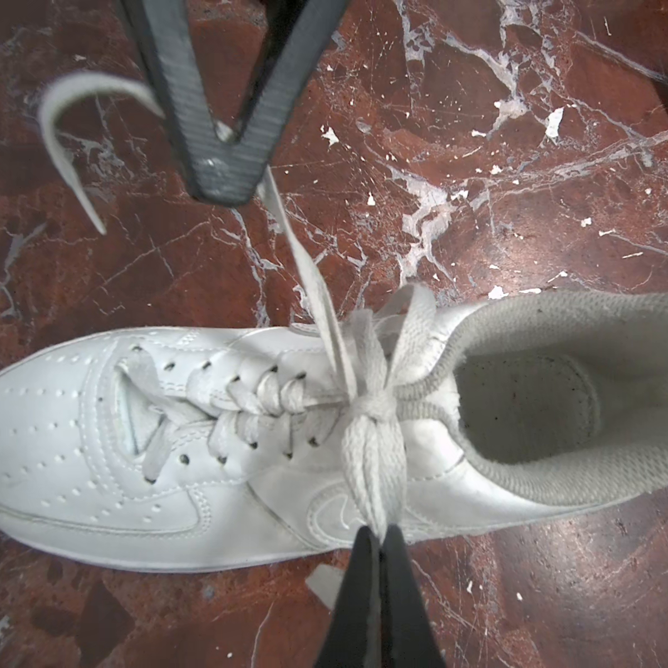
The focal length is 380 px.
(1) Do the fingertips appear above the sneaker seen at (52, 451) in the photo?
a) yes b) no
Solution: b
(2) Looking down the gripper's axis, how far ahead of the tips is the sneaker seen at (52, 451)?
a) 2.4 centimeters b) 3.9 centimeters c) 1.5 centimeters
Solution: b
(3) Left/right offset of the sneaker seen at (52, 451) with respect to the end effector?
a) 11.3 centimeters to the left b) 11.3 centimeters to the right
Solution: a
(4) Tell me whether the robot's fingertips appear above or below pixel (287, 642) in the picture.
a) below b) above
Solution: b
